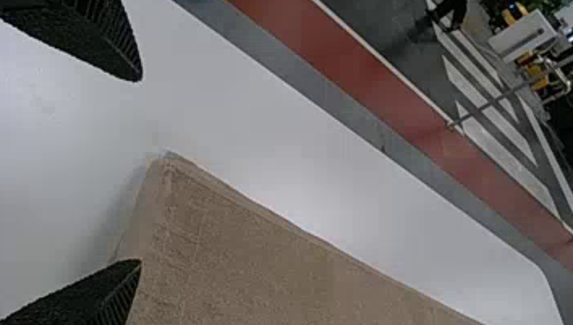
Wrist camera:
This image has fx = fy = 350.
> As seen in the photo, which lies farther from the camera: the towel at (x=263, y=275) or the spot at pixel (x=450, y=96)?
The spot at pixel (x=450, y=96).
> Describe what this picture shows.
A brown cloth lies on a white table between two black gripper fingers, with a grey and red floor with white striped markings beyond the table.
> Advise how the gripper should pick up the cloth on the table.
Pinch it gently by a corner or edge.
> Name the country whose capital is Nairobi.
Kenya
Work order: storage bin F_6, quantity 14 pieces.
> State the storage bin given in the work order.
F_6
